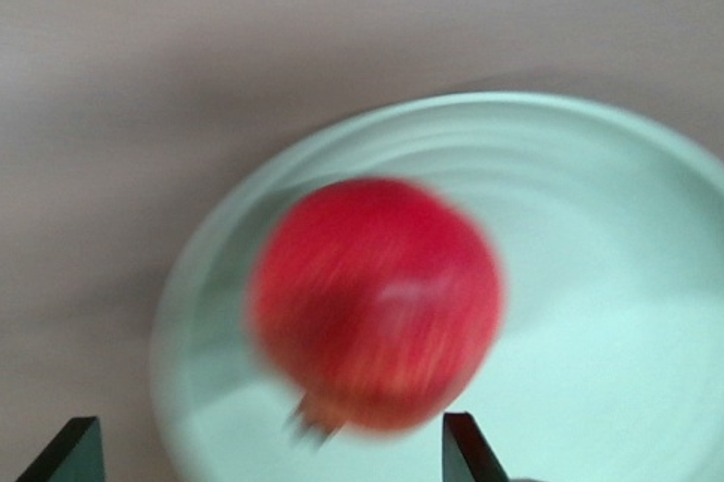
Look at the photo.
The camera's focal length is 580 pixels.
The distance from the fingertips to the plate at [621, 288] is 5.4 inches.
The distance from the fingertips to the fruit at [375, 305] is 1.8 inches.
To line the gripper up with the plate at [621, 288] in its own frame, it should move 4.9 inches right and 1.1 inches up.
